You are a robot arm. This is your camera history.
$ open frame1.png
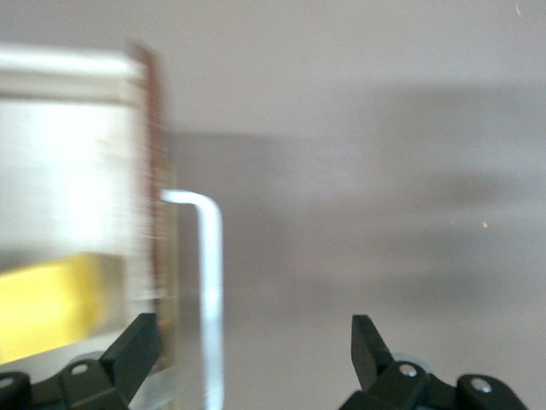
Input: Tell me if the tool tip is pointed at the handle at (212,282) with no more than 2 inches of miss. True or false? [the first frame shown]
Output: false
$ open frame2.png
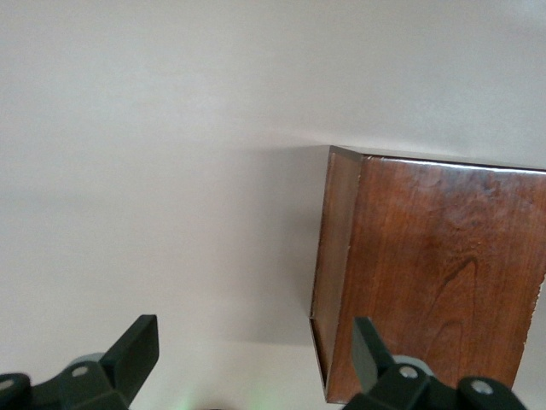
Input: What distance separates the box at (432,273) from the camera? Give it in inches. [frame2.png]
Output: Approximately 16.3 inches.
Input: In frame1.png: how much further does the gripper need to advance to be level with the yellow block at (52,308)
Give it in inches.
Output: The yellow block at (52,308) is 1.8 inches ahead.
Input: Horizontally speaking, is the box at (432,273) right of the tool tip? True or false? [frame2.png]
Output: true
